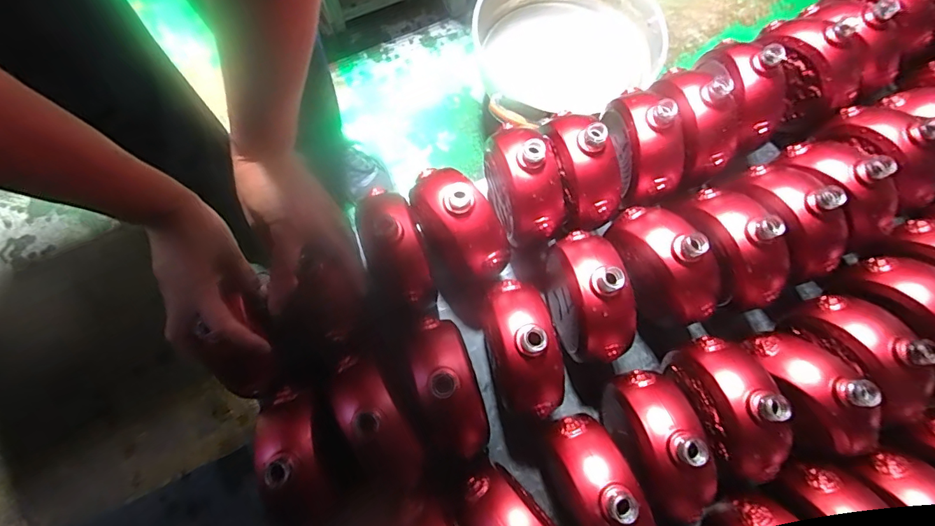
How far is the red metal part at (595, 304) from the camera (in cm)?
48.5
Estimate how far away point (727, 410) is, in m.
0.411
